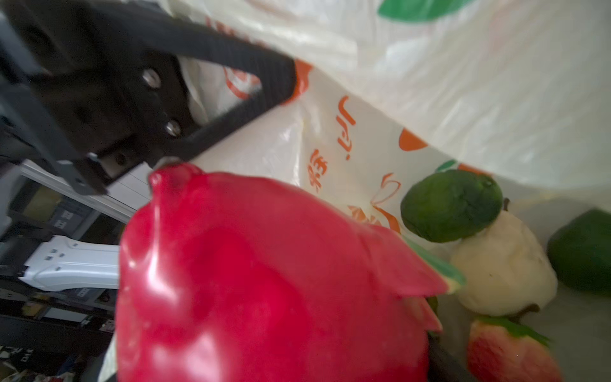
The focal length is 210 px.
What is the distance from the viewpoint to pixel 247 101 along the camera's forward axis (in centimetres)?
8.7

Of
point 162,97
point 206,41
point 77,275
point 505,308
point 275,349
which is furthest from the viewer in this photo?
point 77,275

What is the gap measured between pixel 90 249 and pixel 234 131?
14.76 inches

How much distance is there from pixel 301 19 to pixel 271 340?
83 millimetres

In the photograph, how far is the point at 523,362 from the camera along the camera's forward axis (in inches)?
5.20

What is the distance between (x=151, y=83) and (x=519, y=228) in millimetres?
258

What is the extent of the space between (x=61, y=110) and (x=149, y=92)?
0.101 ft

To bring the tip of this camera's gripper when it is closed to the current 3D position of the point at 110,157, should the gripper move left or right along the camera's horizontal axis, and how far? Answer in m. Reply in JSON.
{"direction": "left", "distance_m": 0.090}

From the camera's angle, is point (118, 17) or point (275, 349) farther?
point (118, 17)

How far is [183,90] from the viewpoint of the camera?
0.347 feet

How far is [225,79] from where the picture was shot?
0.307ft

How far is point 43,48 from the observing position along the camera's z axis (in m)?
0.079

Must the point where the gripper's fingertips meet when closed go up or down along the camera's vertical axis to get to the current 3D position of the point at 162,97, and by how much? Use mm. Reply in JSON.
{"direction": "up", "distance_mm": 94}

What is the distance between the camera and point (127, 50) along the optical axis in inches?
3.41

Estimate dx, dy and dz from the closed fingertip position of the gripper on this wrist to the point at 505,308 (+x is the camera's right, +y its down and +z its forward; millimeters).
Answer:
(150, 23, 60)

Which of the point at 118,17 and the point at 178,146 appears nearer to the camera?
the point at 118,17

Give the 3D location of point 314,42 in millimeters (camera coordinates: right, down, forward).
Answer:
(5, -42, 62)

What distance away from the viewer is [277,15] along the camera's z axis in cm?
6.6

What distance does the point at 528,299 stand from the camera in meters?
0.150

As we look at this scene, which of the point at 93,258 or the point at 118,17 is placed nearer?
the point at 118,17

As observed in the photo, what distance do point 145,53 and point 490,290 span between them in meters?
0.248

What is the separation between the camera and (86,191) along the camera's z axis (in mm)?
102

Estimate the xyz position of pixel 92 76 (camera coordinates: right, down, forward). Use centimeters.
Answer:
(-8.6, -4.9, 9.0)

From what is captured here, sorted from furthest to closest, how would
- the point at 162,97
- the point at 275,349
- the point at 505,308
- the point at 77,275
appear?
the point at 77,275, the point at 505,308, the point at 162,97, the point at 275,349

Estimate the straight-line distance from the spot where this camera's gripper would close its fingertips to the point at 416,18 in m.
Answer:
0.103

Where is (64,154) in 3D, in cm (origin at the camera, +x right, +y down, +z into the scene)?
(-9.8, -1.8, 9.0)

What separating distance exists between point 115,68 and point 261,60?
0.068 metres
